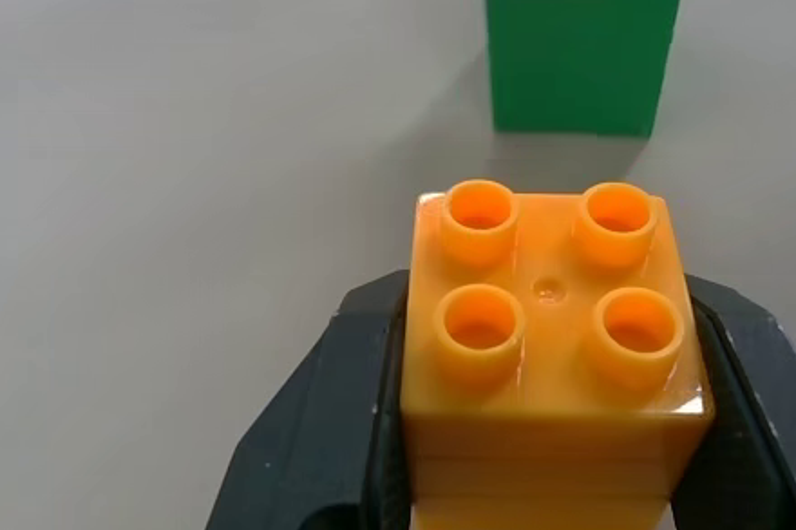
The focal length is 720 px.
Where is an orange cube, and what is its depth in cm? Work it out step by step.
Location: (552, 353)
Endpoints: (406, 366), (705, 370)
Apparent size = √((705 − 406)² + (370 − 366)²) = 299 px
Real size ≈ 3.1 cm
Depth = focal length × real size / apparent size = 720 × 3.1 / 299 = 7.5 cm
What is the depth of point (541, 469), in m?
0.077
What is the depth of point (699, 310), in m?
0.081
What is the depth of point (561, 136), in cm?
14.2
